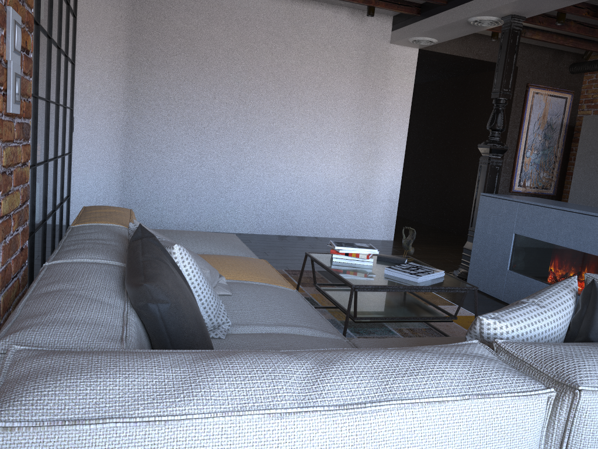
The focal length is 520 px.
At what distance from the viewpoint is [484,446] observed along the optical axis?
970 millimetres

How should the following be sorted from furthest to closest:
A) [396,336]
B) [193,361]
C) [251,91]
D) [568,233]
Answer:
[251,91]
[568,233]
[396,336]
[193,361]

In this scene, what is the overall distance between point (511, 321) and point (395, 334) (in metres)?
1.86

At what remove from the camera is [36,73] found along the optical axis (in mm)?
2790

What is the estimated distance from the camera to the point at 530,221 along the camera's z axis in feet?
12.9

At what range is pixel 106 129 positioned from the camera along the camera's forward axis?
548cm

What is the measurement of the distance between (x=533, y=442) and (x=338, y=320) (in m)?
2.29

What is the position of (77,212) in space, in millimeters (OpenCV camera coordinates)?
(-2372, -164, 5543)

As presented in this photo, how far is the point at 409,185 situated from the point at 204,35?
501 cm

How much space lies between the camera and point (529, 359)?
117 cm

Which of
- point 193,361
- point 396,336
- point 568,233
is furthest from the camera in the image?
point 568,233

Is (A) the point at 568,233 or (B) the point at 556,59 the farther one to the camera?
(B) the point at 556,59

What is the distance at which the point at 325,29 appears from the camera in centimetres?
600

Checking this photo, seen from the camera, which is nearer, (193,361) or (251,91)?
(193,361)

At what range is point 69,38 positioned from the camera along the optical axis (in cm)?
405

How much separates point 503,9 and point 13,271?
4.42 meters

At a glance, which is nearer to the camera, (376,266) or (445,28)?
(376,266)

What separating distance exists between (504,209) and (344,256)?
180cm

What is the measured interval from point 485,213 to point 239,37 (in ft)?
10.7

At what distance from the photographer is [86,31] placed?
17.3 ft

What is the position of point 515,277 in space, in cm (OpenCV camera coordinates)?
(170, 39, 406)

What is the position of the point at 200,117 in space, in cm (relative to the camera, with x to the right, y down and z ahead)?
(-109, -122, 575)

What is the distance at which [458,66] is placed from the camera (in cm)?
732
